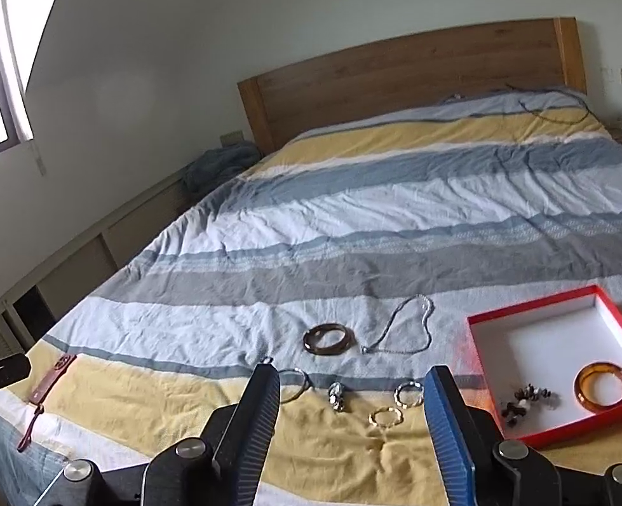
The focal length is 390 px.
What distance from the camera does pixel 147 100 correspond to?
1.987 metres

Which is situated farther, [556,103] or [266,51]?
[266,51]

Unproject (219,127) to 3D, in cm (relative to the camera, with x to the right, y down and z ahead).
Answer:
(-58.1, -78.2, 231.9)

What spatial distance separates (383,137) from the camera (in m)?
1.592

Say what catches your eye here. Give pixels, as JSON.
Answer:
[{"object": "orange amber-like bangle", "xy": [601, 381]}, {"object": "dark brown bangle", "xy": [328, 339]}, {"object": "silver chain necklace", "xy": [406, 327]}, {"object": "gold ring", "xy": [385, 417]}]

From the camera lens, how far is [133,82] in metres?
1.876

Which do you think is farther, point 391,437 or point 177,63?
point 177,63

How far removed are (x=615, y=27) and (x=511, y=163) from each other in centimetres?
127.6

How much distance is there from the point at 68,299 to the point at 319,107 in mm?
1586

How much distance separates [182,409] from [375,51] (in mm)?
1842

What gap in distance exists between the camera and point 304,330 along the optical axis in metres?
0.639

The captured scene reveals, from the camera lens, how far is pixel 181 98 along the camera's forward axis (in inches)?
88.85

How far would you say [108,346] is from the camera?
767 mm

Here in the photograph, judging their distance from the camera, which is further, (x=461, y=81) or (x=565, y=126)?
(x=461, y=81)

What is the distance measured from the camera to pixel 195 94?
226.0cm

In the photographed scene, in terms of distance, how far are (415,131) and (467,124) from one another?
0.224 meters

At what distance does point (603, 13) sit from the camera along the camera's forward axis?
1275mm

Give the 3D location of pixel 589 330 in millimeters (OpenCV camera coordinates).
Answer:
(373, 101, 422)
